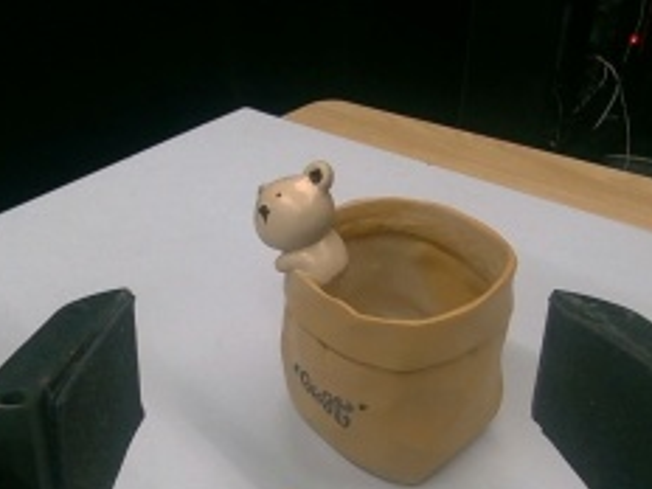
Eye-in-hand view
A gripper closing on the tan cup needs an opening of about 7.2 cm.
